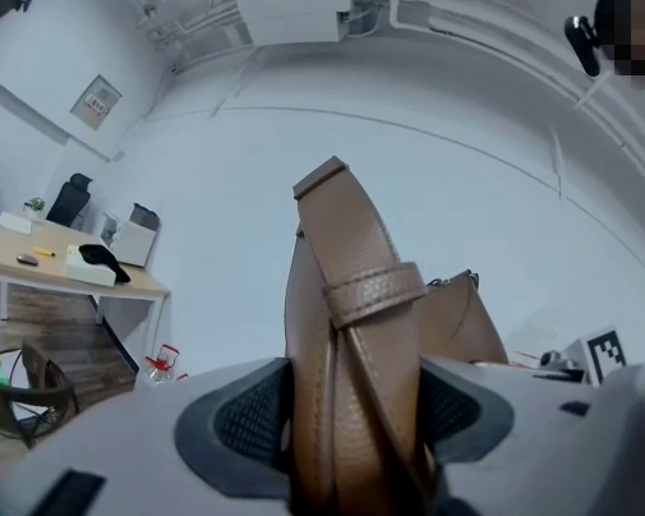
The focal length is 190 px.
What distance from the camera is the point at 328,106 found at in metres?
1.06

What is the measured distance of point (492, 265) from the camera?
0.67 meters

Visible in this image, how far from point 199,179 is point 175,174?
33.8 centimetres

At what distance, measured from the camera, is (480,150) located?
0.78m

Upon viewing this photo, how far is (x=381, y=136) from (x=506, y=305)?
1.07 metres

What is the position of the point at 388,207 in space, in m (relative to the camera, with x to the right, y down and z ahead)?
(0.300, -0.234, 0.829)

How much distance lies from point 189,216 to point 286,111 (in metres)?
0.93

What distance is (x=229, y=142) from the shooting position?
3.860 feet

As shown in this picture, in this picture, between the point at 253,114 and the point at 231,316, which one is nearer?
the point at 231,316

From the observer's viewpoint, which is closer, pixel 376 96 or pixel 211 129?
pixel 376 96

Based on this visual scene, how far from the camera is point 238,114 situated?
1247 mm

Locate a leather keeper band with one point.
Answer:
(377, 295)

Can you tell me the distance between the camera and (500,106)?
0.81 m

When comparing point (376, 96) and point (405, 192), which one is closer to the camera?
point (405, 192)

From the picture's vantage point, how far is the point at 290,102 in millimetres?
1147

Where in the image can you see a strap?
(356, 250)

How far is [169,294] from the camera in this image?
1.02 m

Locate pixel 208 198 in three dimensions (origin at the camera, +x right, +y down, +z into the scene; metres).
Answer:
(-0.703, -0.361, 1.090)

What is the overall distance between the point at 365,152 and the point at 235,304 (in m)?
1.01
